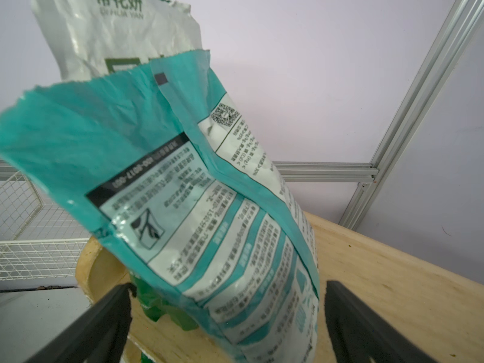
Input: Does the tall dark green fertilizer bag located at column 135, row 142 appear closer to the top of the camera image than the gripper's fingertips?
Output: yes
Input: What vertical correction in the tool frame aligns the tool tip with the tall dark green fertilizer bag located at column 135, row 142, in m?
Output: 0.062 meters up
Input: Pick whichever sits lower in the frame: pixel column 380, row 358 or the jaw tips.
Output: pixel column 380, row 358
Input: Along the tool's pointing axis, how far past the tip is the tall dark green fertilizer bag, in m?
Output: approx. 0.018 meters
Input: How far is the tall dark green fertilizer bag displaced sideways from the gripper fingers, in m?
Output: 0.038 meters to the left
